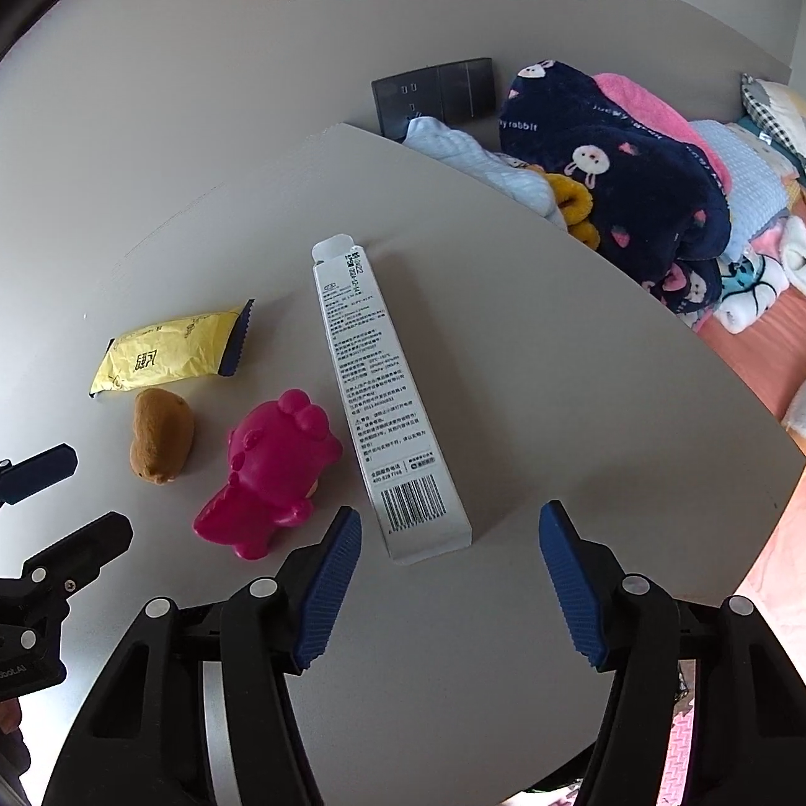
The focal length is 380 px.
<question>How much jaw opening does the long white carton require?</question>
<answer>approximately 1.1 inches</answer>
<question>From this vantage point, how far off is the wall socket?</question>
<answer>approximately 12.9 inches</answer>
<question>What's the camera depth reading for the long white carton?</question>
<answer>approximately 5.2 inches</answer>
<question>Tell me the distance from the viewpoint to the brown plush toy.</question>
<answer>approximately 5.3 inches</answer>
